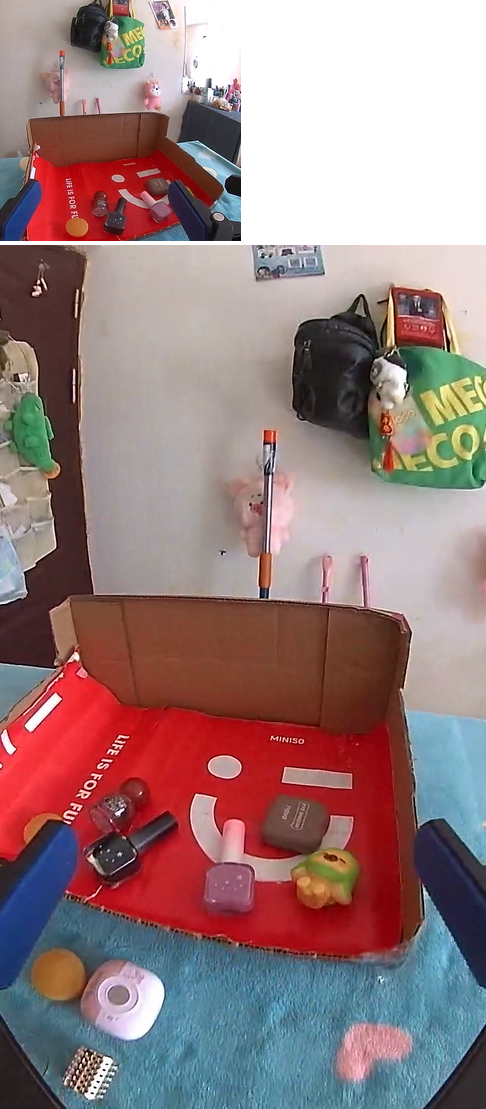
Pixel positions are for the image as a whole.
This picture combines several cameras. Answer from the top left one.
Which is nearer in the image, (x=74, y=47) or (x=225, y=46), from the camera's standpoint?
(x=74, y=47)

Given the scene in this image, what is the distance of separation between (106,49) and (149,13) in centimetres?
56.9

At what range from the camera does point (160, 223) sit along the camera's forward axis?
0.250 meters

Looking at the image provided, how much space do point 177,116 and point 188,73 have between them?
0.433m

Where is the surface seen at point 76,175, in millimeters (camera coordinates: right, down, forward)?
(-105, 130, 368)

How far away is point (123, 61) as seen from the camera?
1.083m

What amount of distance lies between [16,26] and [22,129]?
0.853 meters

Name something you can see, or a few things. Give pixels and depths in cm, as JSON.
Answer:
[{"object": "orange ball", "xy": [76, 227], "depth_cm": 21.4}, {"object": "box", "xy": [100, 131], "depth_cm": 40.9}]

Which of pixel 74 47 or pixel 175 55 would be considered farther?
pixel 175 55

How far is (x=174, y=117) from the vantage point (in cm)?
152.2

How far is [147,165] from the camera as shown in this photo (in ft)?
1.453

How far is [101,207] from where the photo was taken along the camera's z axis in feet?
0.832

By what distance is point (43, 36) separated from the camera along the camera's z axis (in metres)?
1.005

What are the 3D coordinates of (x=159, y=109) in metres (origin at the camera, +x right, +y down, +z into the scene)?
(0.335, -0.099, 1.388)

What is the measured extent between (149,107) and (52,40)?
911mm

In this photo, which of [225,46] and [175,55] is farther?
[225,46]

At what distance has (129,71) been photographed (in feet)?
4.161

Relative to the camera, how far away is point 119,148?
446 mm
